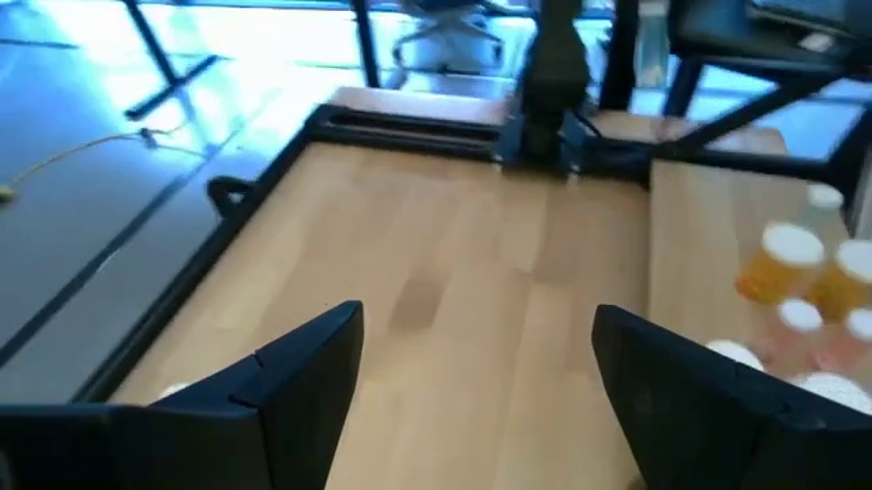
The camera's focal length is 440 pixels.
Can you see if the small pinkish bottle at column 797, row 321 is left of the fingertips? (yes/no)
no
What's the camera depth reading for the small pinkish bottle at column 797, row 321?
The depth is 0.335 m.
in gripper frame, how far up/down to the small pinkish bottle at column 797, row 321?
The gripper should go 0.112 m down.
